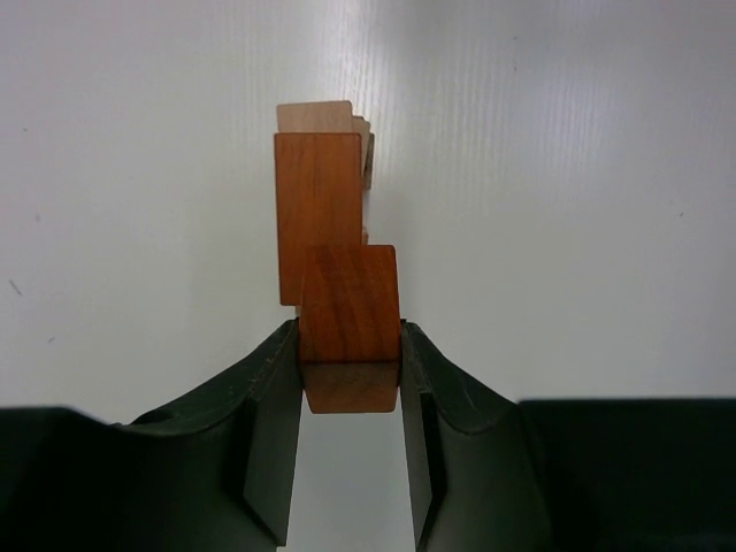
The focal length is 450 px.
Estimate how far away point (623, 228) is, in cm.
30.8
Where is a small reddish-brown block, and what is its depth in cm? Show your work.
Location: (317, 166)
Edge pixels: (278, 219), (361, 217)
Span in pixels = √((361 - 278)² + (219 - 217)²) = 83 px
True span ≈ 2.9 cm
Depth = focal length × true span / span in pixels = 450 × 2.9 / 83 = 15.7 cm
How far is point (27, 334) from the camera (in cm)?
30.7
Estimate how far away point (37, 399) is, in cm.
31.5
